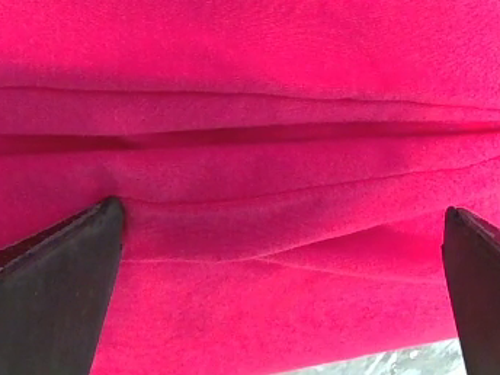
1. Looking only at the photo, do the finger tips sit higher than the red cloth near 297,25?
no
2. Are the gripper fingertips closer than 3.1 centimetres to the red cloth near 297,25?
no
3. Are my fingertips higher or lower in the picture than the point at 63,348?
higher
